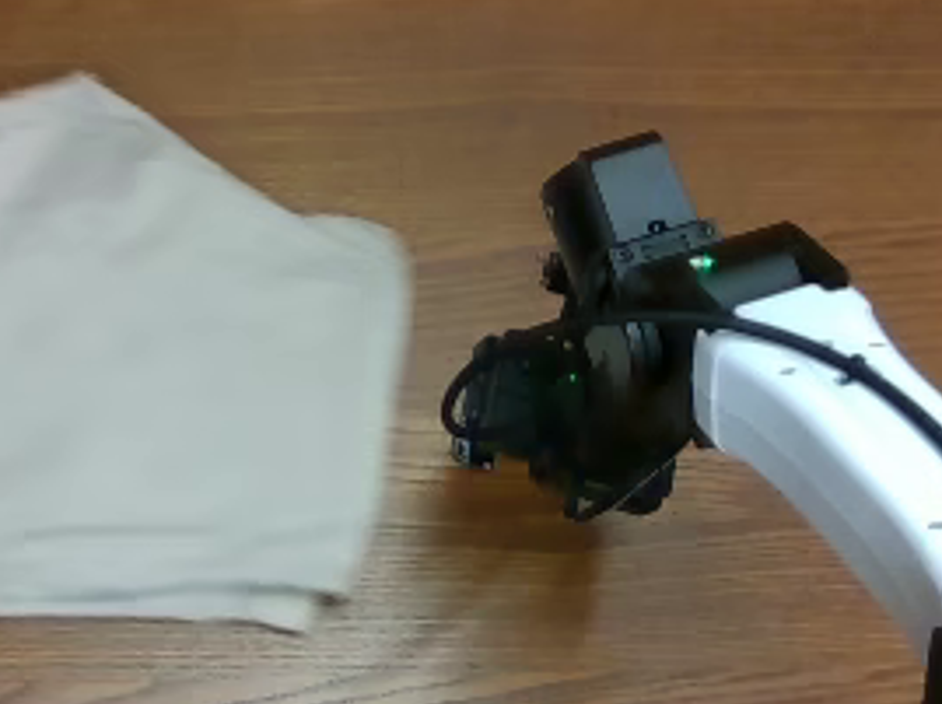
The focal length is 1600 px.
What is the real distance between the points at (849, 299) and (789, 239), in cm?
4.7
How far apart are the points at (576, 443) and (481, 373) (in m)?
0.068
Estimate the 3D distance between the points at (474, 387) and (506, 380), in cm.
2.2
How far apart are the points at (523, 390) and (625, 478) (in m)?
0.067
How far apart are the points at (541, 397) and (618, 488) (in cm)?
6.1
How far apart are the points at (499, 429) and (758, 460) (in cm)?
19.8
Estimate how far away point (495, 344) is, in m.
0.810
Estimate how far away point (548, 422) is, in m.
0.784
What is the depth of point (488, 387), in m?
0.813
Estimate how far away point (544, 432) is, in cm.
79.0
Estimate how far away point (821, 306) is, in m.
0.598
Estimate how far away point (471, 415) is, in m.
0.807
